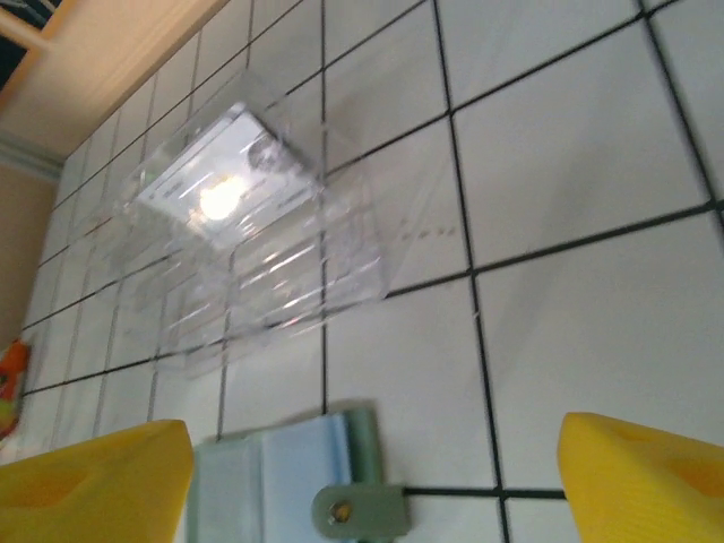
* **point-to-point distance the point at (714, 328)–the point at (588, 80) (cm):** 13
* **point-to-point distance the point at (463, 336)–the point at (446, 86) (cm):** 15
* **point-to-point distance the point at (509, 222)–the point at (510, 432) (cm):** 10
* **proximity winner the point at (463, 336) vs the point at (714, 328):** point at (714, 328)
